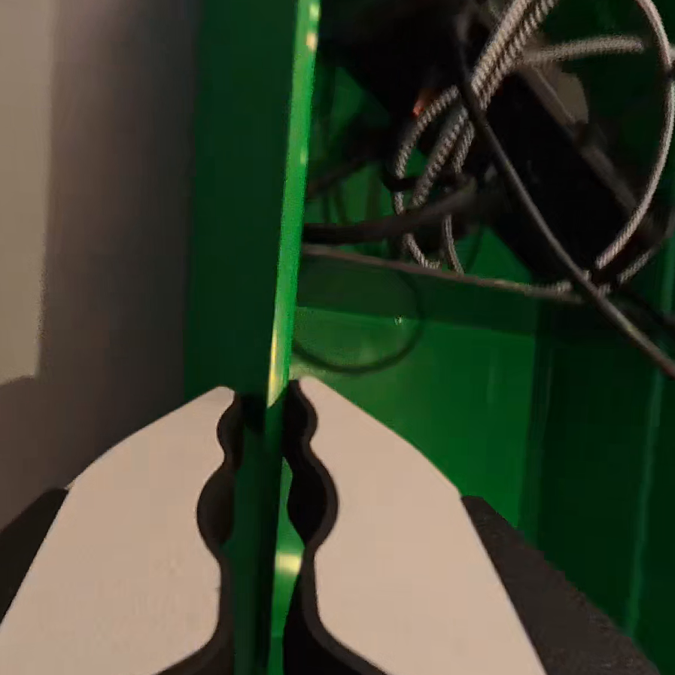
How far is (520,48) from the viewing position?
0.21 m

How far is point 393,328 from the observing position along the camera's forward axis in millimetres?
254

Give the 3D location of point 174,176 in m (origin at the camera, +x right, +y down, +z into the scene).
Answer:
(-0.058, -0.053, 0.214)

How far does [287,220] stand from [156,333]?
9.9 cm

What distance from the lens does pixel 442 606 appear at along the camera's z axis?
0.243ft

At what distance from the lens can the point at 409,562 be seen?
0.08m

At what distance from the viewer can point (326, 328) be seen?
0.778 feet

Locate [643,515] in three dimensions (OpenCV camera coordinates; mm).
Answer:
(127, 78, 264)

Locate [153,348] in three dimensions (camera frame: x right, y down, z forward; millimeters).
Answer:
(-66, 5, 206)

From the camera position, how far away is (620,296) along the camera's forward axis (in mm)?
260

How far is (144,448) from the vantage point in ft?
0.33

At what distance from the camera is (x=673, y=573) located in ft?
0.82

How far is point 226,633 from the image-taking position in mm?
67
